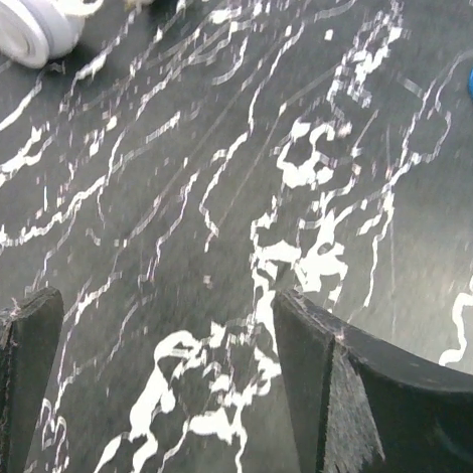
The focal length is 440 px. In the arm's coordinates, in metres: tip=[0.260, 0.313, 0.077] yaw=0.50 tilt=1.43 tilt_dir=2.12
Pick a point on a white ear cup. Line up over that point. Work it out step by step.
White ear cup: at (25, 29)
Where the gripper would land: (214, 350)
Error right in the image ≈ -0.111 m
Error up in the image ≈ 0.225 m
Image right, in the arm's axes = (cos(yaw), sin(yaw)) = (cos(0.50), sin(0.50)) = (0.878, 0.479)
Image up, in the arm's axes = (-sin(yaw), cos(yaw)) = (-0.479, 0.878)
Move = error right × image right + error up × image up = -0.111 × (0.878, 0.479) + 0.225 × (-0.479, 0.878) = (-0.205, 0.144) m
Target = tip + move = (0.260, 0.313) + (-0.205, 0.144) = (0.055, 0.457) m
Distance to move = √((-0.205)² + 0.144²) = 0.251 m
Lined up to begin with (within 0.02 m)? 0.251 ≥ 0.02, so no
